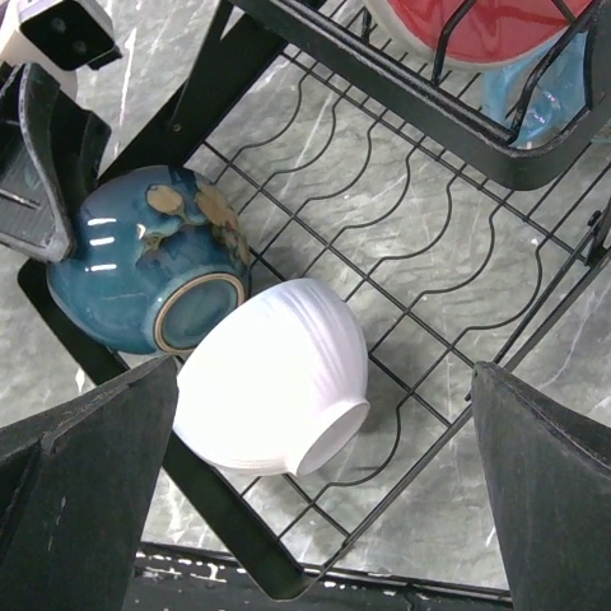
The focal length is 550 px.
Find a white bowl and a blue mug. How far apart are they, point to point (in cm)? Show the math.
White bowl: at (274, 406), depth ≈ 26.7 cm
Blue mug: at (150, 283), depth ≈ 29.4 cm
Gap across the image ≈ 9.2 cm
Depth gap = 29.4 - 26.7 = 2.7 cm
Straight-line distance = sqrt(gap across the image^2 + depth gap^2) = sqrt(9.2^2 + 2.7^2) = 9.6 cm
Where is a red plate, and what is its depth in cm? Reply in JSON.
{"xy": [505, 26], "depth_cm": 13.5}
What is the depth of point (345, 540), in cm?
32.8
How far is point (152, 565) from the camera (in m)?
0.383
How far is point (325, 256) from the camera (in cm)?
37.9
